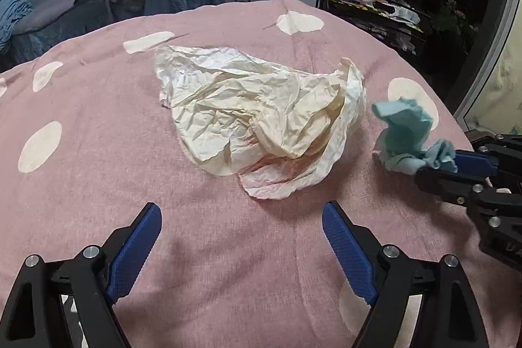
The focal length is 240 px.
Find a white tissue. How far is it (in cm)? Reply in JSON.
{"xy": [274, 124], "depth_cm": 16.1}
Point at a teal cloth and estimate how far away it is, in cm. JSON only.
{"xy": [399, 144], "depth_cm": 14.2}
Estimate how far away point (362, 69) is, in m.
0.21
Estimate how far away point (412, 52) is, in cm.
54.6
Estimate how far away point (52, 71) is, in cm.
27.3
